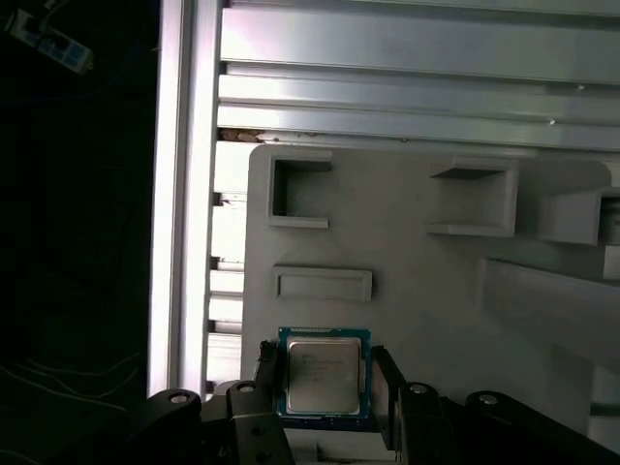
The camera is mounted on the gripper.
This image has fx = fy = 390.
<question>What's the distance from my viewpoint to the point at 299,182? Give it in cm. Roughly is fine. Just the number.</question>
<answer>23</answer>
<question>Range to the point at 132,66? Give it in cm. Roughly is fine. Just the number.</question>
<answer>104</answer>
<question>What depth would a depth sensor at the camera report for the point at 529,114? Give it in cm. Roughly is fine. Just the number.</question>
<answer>23</answer>
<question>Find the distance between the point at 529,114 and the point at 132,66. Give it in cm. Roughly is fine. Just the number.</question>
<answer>109</answer>
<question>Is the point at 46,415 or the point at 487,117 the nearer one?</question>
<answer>point at 487,117</answer>
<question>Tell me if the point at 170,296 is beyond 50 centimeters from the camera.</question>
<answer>No</answer>
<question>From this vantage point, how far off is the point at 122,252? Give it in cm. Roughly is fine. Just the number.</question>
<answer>107</answer>
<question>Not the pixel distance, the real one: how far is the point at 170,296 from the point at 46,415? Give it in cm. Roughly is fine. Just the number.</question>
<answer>121</answer>
